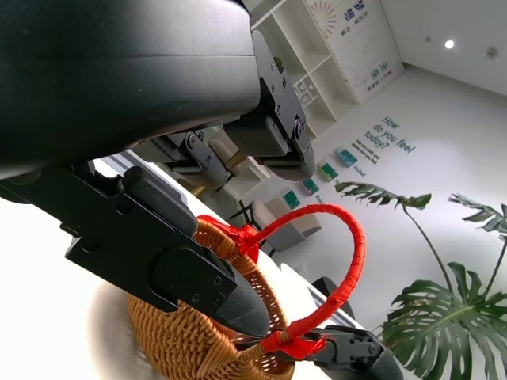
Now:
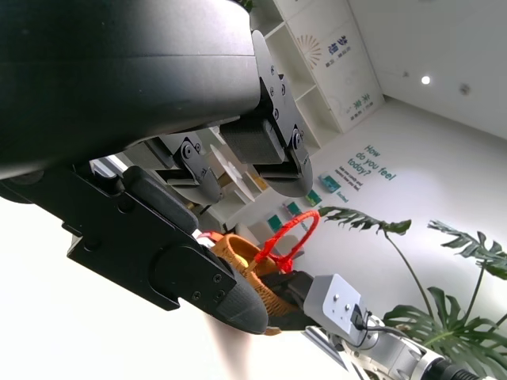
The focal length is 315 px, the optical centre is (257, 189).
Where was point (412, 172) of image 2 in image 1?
[432, 144]
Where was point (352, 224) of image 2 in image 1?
[370, 199]
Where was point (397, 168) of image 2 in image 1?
[416, 140]
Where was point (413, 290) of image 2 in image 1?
[433, 264]
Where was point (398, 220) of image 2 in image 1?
[418, 194]
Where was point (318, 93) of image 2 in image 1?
[334, 63]
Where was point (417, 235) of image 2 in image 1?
[437, 209]
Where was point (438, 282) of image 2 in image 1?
[458, 256]
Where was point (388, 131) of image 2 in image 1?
[407, 101]
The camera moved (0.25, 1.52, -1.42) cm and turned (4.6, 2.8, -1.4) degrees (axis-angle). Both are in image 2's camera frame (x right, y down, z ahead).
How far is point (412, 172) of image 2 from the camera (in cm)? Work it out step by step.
In image 1: (432, 144)
Lens distortion: small
With the camera's turn undone = (432, 144) rotated by (-4.6, -2.8, 1.4) degrees = (412, 174)
Parallax in y = 174 - 172 = 2 px, too small to triangulate
Estimated depth ~ 307.8 cm
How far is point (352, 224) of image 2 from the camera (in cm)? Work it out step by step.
In image 1: (370, 199)
Lens distortion: small
With the camera's turn undone = (370, 199) rotated by (-4.6, -2.8, 1.4) degrees = (353, 227)
Parallax in y = 227 - 224 = 3 px, too small to triangulate
Estimated depth ~ 219.4 cm
